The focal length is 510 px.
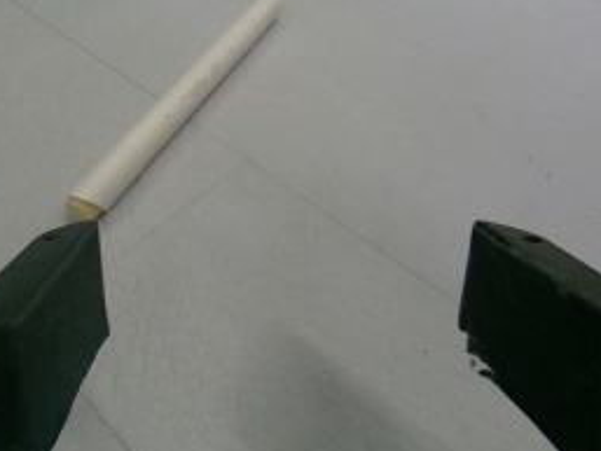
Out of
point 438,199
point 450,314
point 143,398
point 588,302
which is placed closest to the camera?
point 588,302

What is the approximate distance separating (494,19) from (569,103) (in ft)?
0.212

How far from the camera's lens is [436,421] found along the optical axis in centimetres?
13.5

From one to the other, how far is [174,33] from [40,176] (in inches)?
3.90

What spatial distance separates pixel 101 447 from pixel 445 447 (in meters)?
0.085

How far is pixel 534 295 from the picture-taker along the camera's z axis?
0.083 m

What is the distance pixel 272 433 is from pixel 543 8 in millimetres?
253

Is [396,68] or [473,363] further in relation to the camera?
[396,68]

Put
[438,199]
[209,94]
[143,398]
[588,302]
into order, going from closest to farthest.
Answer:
[588,302] < [143,398] < [438,199] < [209,94]

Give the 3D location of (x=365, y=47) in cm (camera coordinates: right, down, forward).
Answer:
(2.9, -8.1, 23.6)

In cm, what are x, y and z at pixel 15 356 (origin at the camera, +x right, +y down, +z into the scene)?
(-3.5, 1.6, 5.9)

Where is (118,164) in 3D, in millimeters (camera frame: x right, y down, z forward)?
(-62, -21, 167)

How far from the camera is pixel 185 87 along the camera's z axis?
0.624ft

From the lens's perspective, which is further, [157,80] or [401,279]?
[157,80]

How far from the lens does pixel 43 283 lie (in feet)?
0.223

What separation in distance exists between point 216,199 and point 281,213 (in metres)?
0.023

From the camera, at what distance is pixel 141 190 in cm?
17.1

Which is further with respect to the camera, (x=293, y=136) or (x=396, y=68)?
(x=396, y=68)

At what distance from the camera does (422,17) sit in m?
0.257

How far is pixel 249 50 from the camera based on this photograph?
0.227 m

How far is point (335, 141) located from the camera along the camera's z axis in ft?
0.643

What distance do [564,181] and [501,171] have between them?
22mm

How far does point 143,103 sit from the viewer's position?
19.8 cm
